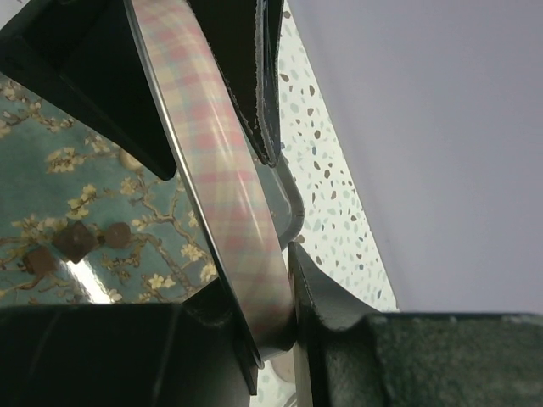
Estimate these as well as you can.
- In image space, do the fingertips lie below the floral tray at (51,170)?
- Yes
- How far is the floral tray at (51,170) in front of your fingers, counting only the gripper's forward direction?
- 0.13 m
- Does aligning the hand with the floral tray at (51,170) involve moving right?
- No
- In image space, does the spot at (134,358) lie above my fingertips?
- No
